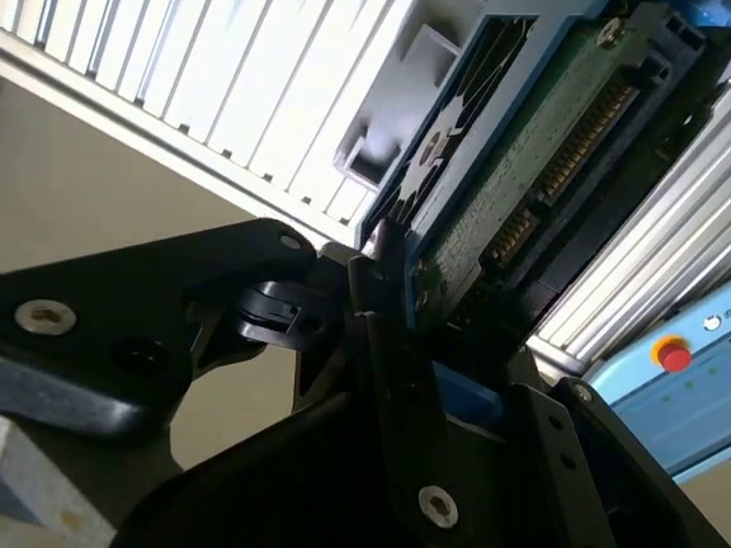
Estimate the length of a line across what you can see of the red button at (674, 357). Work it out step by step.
Actual size ≈ 3.0 cm
Endpoints: (663, 346), (686, 368)
Size in pixels = √((686 − 663)² + (368 − 346)²) = 32 px
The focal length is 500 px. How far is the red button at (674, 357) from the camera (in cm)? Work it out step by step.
Depth = focal length × actual size / size in pixels = 500 × 3.0 / 32 = 46.9 cm
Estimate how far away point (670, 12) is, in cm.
8.6
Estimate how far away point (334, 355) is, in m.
0.097
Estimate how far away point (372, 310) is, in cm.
10.0
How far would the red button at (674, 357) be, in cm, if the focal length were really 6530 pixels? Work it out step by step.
Depth = focal length × actual size / size in pixels = 6530 × 3.0 / 32 = 612.2 cm
